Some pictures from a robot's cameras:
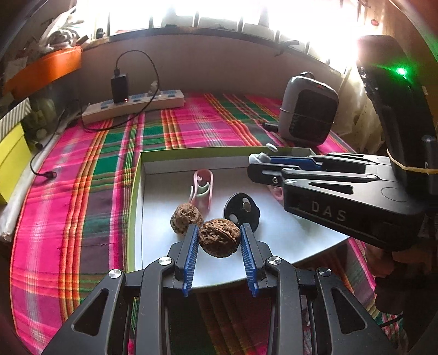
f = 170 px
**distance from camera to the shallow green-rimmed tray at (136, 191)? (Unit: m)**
Around 0.147 m.

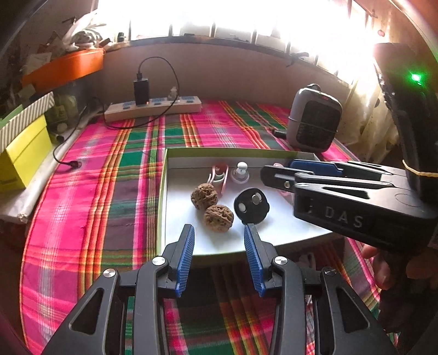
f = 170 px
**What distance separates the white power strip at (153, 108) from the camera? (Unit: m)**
Around 0.357 m.

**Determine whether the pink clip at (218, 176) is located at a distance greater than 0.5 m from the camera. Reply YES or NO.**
NO.

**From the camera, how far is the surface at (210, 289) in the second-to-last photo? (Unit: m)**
Around 0.108 m.

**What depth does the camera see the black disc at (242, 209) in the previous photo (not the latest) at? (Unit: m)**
Around 0.150 m.

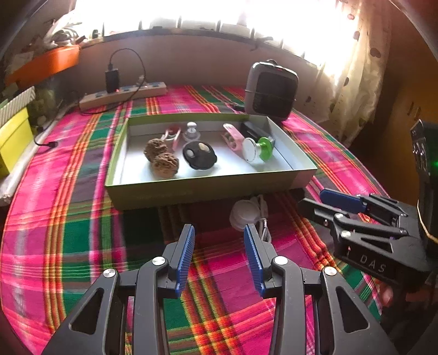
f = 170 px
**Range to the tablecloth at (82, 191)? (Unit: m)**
Around 0.153 m.

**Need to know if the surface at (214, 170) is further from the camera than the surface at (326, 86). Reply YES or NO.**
NO.

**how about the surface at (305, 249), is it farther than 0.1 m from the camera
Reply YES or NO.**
YES.

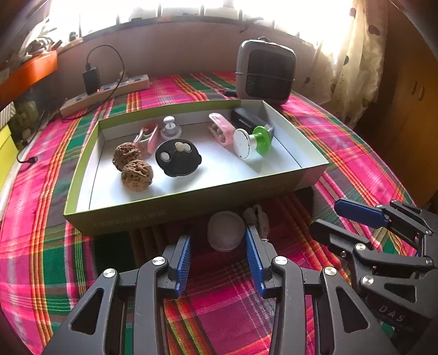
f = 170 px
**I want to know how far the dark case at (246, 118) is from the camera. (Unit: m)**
Around 0.202 m.

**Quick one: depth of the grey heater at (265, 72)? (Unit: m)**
Around 0.250 m.

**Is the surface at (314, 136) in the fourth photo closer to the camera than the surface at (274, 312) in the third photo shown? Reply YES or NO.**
NO.

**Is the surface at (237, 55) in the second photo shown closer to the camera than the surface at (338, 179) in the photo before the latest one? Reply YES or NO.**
NO.

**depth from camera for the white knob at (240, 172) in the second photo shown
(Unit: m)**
Around 0.216 m.

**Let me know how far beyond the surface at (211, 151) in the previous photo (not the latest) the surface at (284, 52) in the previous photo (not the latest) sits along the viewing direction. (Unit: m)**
Around 0.301 m.

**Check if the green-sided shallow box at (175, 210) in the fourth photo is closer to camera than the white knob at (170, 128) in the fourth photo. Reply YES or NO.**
YES.

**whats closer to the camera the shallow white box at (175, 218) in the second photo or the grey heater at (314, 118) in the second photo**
The shallow white box.

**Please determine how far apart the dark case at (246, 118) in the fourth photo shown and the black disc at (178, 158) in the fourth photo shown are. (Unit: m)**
Around 0.106 m.

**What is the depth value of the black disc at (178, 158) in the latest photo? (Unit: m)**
Around 0.155 m.

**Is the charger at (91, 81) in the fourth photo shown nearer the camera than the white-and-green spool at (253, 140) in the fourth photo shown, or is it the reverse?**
The white-and-green spool.

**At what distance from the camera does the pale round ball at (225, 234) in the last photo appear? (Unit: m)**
Around 0.115 m.

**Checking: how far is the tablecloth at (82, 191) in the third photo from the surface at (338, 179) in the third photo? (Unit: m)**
Around 0.395 m.

